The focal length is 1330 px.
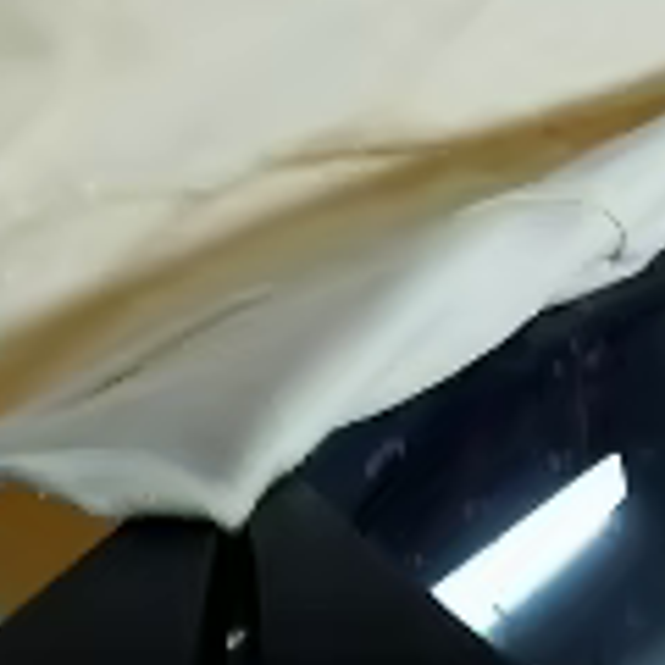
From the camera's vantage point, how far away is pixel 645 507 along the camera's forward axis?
1.902 feet

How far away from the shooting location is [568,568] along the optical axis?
0.540 metres

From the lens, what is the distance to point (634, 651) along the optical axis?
1.916 ft

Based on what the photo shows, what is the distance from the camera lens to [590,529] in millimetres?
549

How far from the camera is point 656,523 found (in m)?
0.589

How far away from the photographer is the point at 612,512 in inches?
22.07
